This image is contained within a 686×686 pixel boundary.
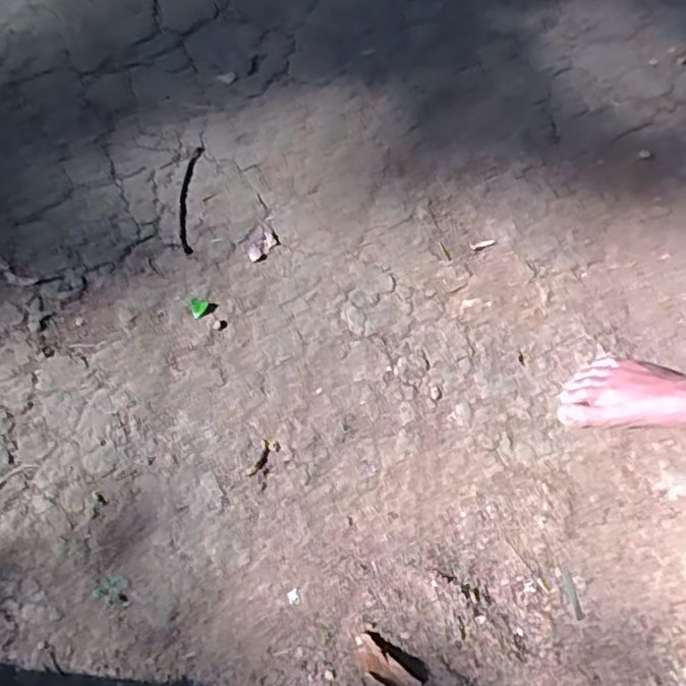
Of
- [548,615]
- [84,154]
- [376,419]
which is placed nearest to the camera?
[548,615]

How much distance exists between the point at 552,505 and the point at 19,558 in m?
0.61

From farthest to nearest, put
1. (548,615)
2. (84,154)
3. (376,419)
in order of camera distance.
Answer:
(84,154)
(376,419)
(548,615)

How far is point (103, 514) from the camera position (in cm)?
75.5

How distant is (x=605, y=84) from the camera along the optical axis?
3.164 ft

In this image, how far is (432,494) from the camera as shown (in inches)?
29.94

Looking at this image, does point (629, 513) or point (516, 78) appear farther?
point (516, 78)

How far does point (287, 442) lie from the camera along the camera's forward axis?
0.79 m

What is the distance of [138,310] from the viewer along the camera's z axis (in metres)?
0.85

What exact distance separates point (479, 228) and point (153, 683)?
674 mm

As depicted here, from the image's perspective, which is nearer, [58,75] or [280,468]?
[280,468]

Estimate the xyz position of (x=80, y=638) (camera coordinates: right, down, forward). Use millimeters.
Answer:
(-285, 321, 711)

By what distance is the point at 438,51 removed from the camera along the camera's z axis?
0.99 metres

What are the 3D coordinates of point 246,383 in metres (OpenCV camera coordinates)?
(-0.120, 0.050, 0.816)

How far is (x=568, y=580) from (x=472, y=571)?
0.347 feet

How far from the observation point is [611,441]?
78.0cm

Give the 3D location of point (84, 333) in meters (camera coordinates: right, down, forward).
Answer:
(-0.334, -0.013, 0.847)

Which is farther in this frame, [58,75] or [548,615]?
[58,75]

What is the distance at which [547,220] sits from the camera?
0.89 metres

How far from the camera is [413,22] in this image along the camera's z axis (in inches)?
39.38

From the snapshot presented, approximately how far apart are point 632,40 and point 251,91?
58.0cm

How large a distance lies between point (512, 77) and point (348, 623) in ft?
2.57

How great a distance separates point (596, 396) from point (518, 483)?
13.8cm
